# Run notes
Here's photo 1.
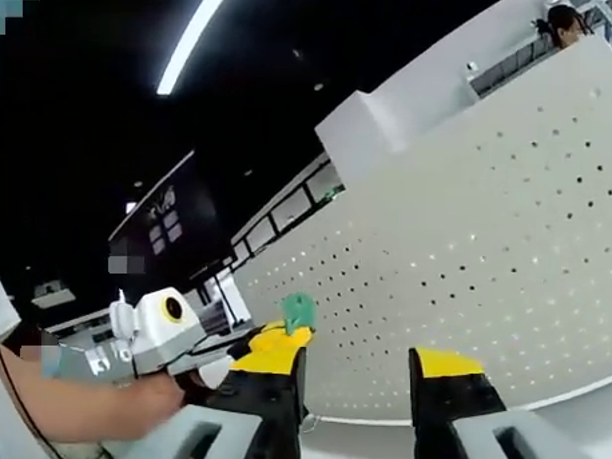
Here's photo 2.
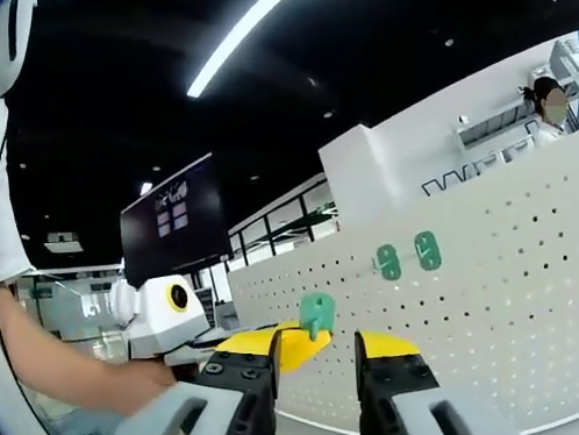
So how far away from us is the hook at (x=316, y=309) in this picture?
16.4cm
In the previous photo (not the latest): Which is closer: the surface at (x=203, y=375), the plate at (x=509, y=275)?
the surface at (x=203, y=375)
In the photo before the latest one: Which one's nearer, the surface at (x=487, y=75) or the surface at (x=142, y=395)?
the surface at (x=142, y=395)
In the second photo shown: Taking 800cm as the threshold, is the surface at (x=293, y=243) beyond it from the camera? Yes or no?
no
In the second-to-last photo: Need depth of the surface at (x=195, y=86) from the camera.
213.9cm
